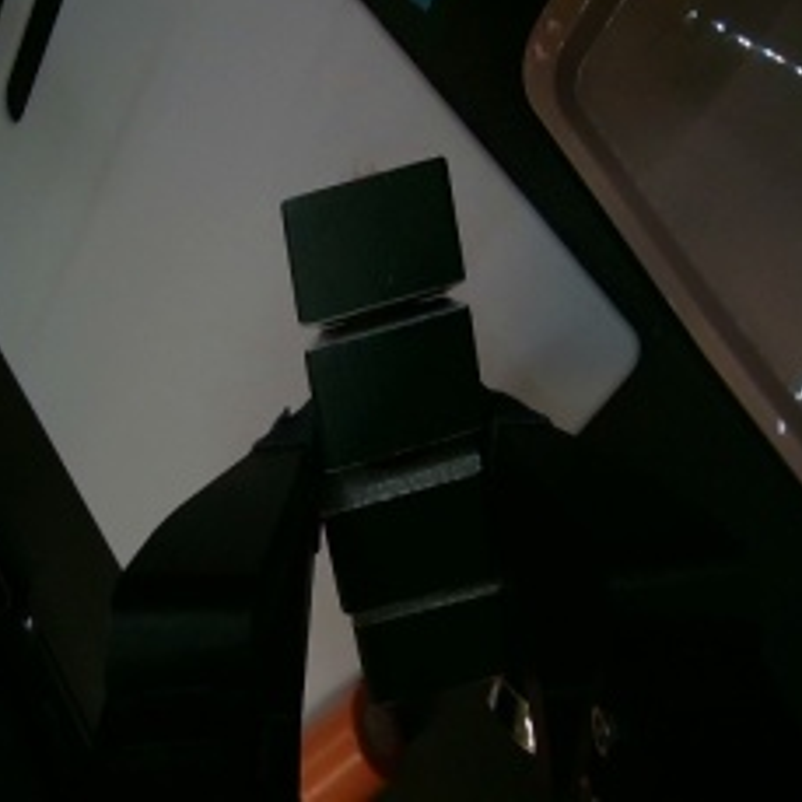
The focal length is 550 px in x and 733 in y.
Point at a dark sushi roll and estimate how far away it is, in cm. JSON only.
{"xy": [379, 246], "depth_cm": 10.5}
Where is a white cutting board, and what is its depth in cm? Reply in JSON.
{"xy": [166, 222], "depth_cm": 30.2}
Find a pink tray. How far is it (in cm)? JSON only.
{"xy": [709, 117], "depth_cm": 19.3}
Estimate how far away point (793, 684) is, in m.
0.195
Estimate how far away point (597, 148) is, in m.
0.205
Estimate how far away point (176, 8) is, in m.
0.289
